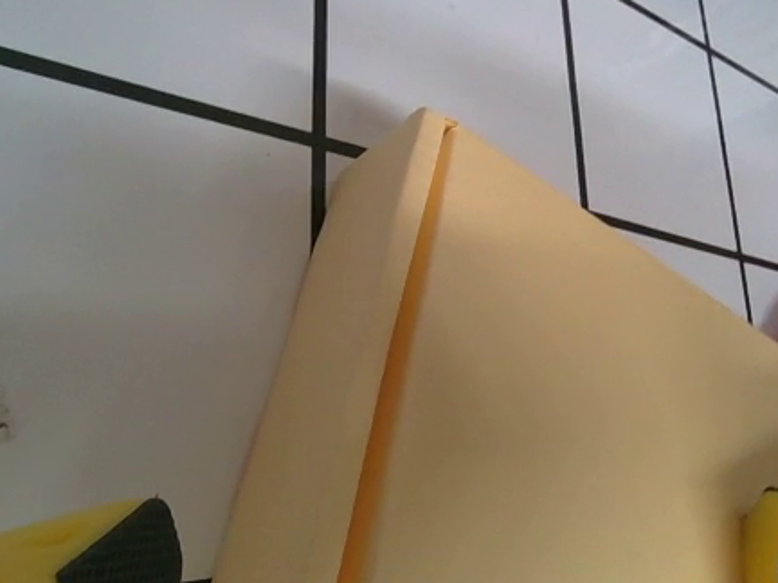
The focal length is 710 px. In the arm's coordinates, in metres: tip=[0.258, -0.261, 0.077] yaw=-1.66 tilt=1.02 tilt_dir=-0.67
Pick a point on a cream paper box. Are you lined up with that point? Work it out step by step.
Cream paper box: at (523, 434)
Going straight down, the gripper lands at: (370, 531)
Error right in the picture ≈ 0.034 m
Error up in the picture ≈ 0.017 m
Picture right, in the arm's axes = (cos(yaw), sin(yaw)) = (cos(-1.66), sin(-1.66)) = (-0.089, -0.996)
Picture up, in the arm's axes = (-sin(yaw), cos(yaw)) = (0.996, -0.089)
Move = error right * picture right + error up * picture up = 0.034 * (-0.089, -0.996) + 0.017 * (0.996, -0.089) = (0.014, -0.035) m
New position = tip + move = (0.258, -0.261) + (0.014, -0.035) = (0.272, -0.296) m
Distance to move = sqrt(0.014^2 + (-0.035)^2) = 0.038 m
Lined up (within 0.02 m)? 0.038 >= 0.02, so no
